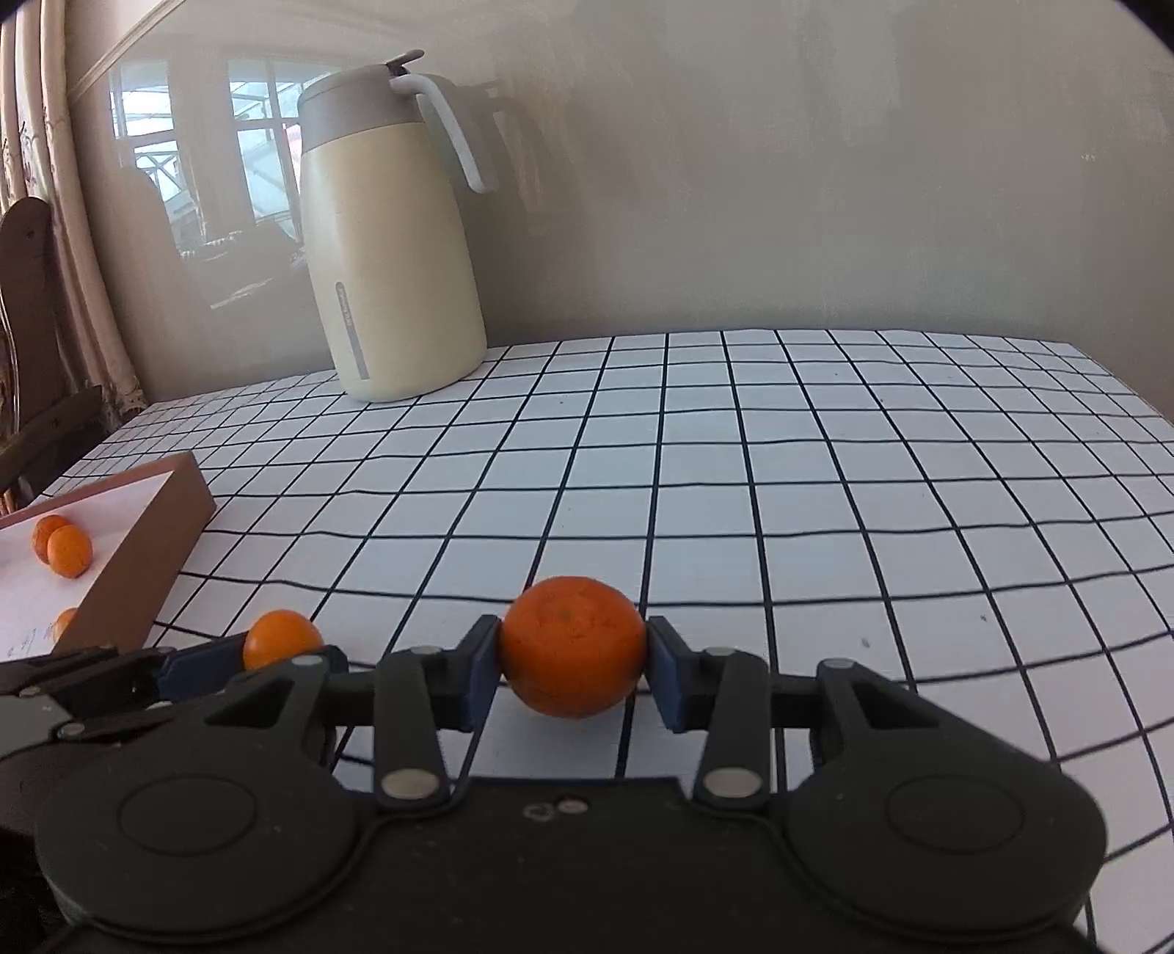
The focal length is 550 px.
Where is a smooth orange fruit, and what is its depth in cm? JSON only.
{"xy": [572, 643], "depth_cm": 12.3}
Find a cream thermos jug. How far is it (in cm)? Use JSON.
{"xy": [381, 223], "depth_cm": 34.3}
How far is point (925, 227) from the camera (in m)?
0.370
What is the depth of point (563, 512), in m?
0.259
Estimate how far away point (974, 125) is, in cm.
29.9
